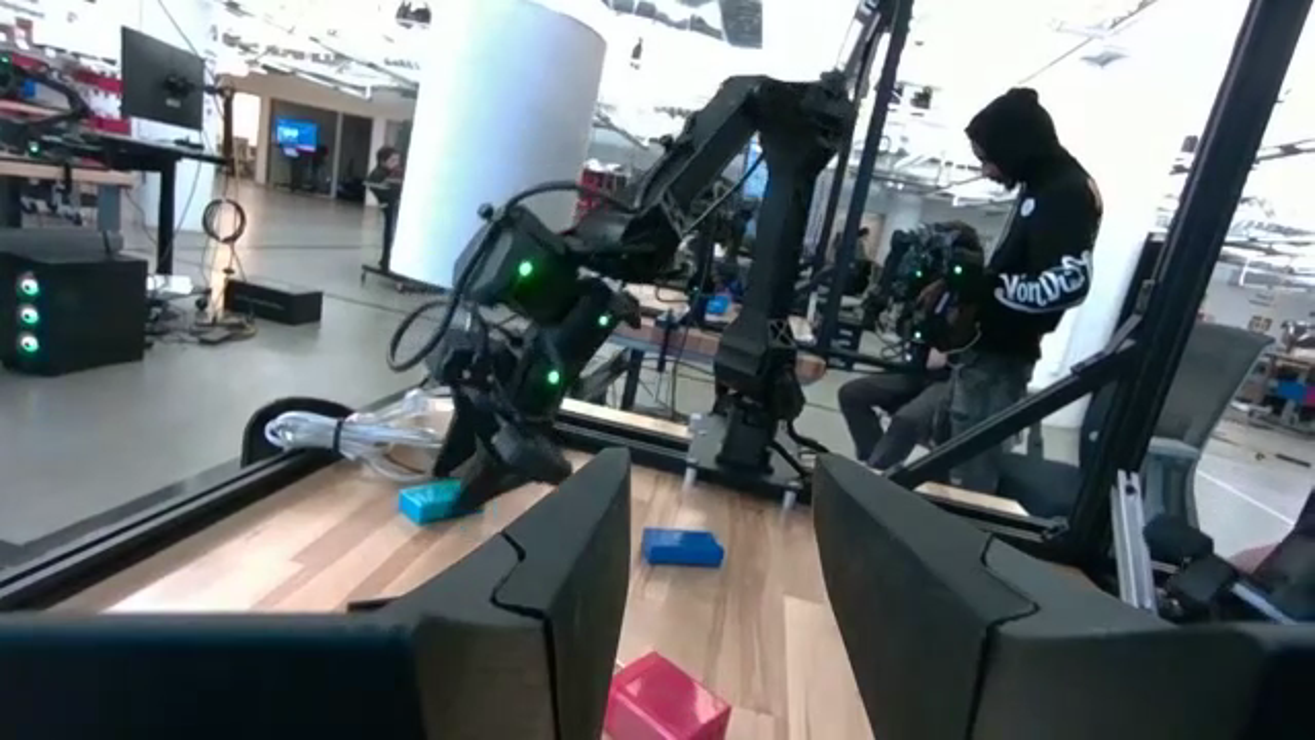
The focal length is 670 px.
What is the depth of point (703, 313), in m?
1.68
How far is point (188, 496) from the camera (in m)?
0.47
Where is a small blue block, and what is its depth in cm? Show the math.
Position in the image: (426, 502)
Edge pixels: (401, 509), (457, 496)
Apparent size = sqrt((457 - 401)^2 + (509 - 496)^2) = 57 px
Actual size: about 4.4 cm
Distance = focal length * actual size / apparent size = 670 * 4.4 / 57 = 51.7 cm
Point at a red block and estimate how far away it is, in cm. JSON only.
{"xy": [664, 708], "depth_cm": 33.8}
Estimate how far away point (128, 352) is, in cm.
310.7
